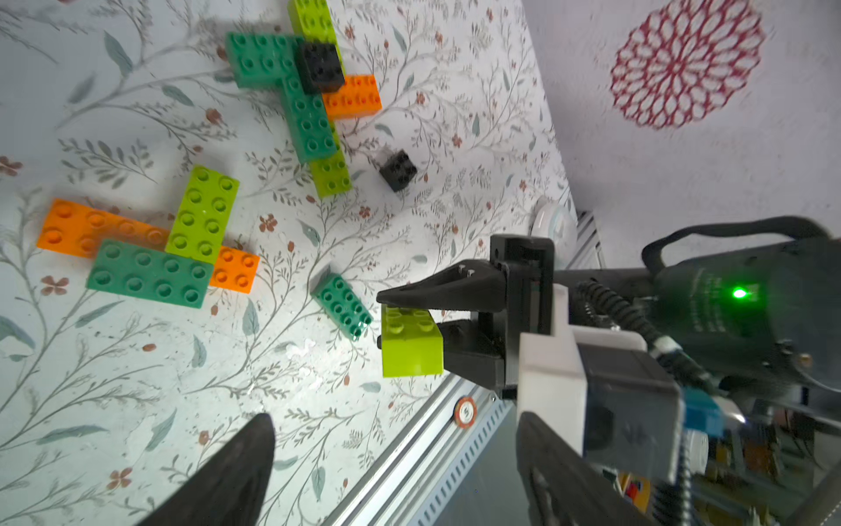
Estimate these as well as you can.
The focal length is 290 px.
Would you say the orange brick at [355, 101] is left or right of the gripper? Left, that's it.
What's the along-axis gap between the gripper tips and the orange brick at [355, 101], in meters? Around 0.264m forward.
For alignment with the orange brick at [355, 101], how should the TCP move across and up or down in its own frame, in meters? Move 0.045m left and 0.088m up.
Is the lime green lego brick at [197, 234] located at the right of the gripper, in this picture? no
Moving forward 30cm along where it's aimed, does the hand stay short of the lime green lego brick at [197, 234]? no
